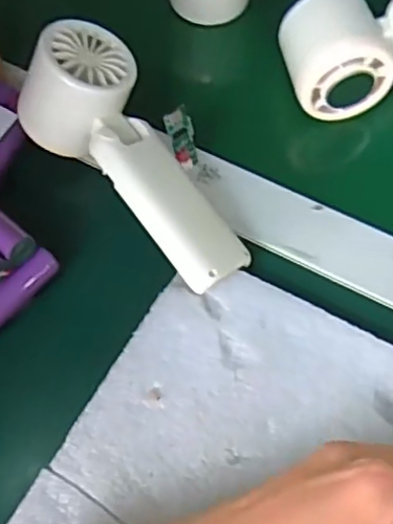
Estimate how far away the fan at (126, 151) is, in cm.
36.5
